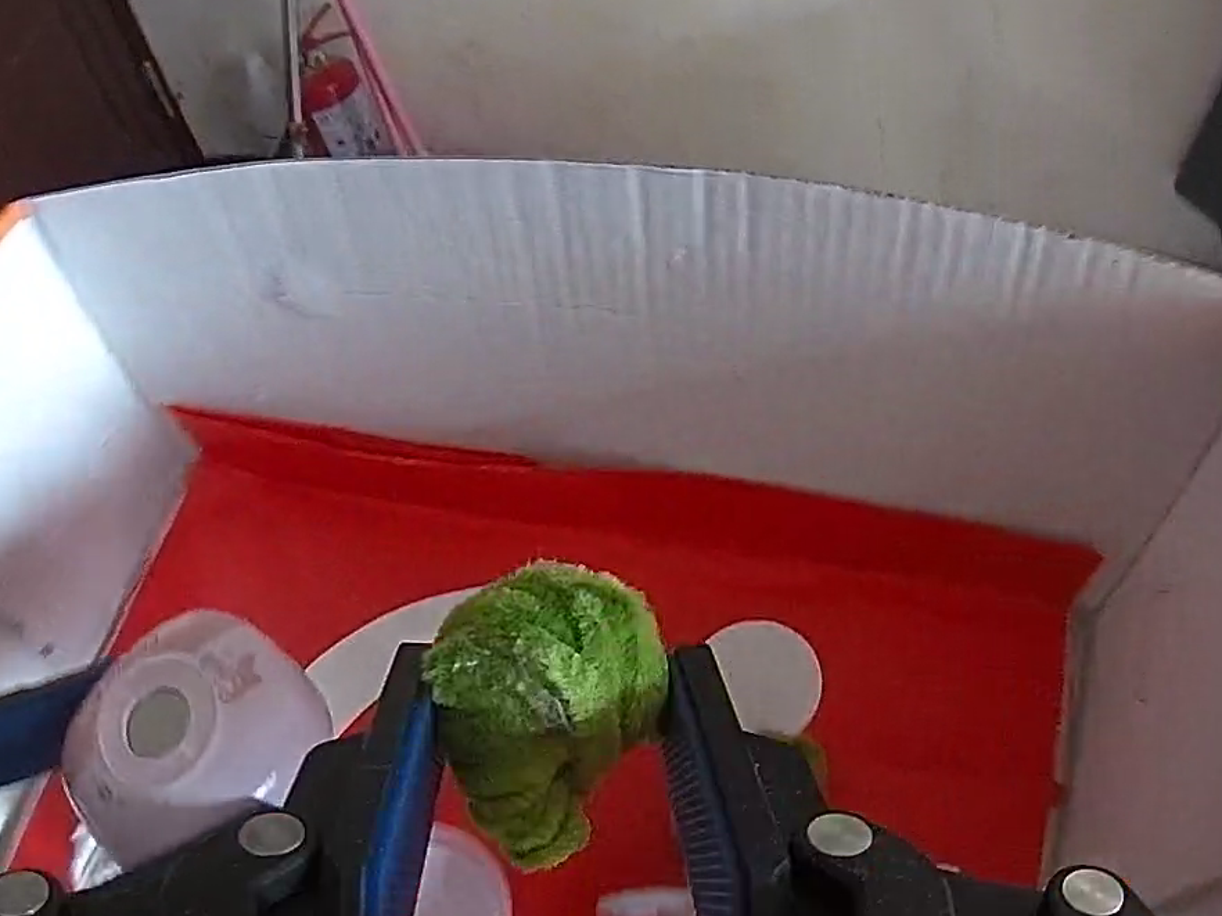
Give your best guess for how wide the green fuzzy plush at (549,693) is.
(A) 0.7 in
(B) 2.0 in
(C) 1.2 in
(C) 1.2 in
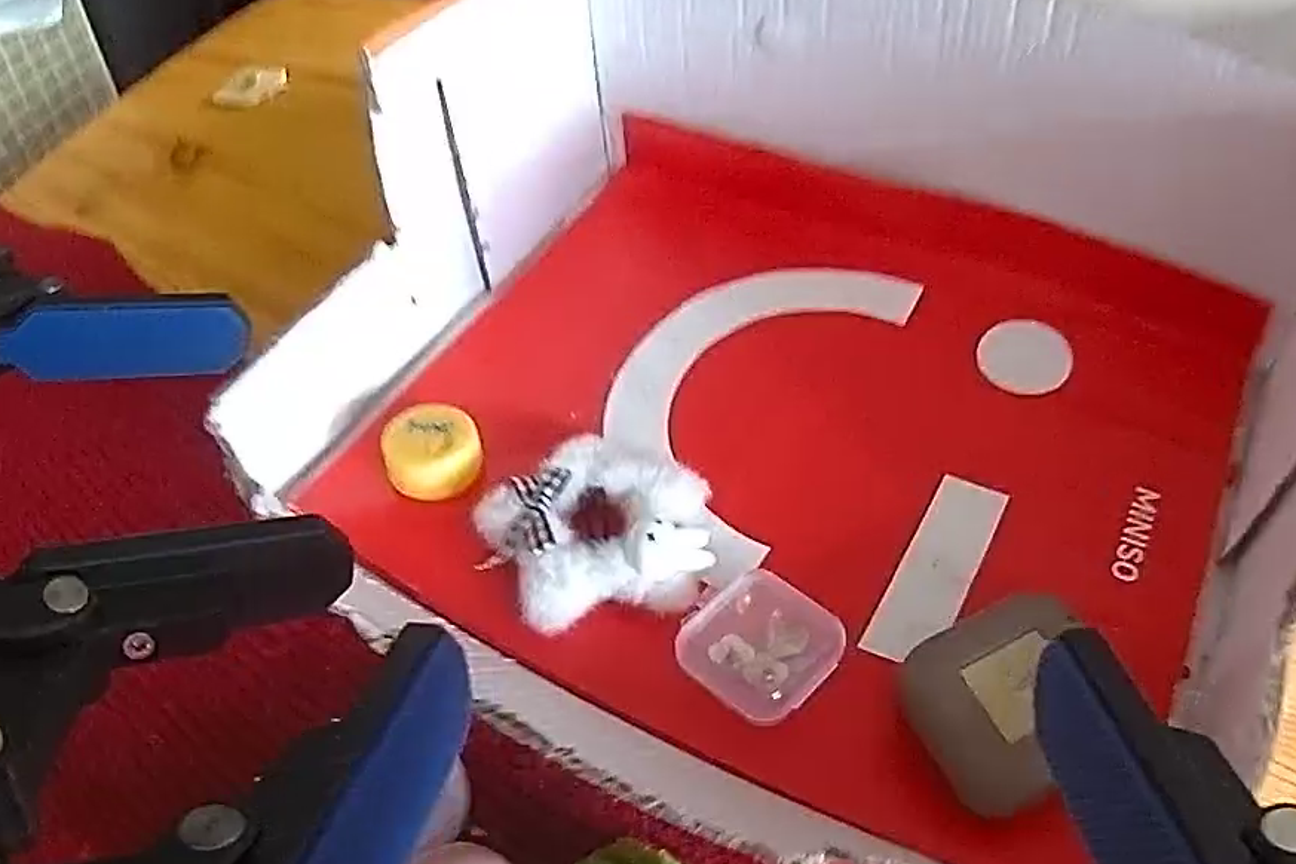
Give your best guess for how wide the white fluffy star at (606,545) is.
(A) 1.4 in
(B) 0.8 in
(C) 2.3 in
(C) 2.3 in
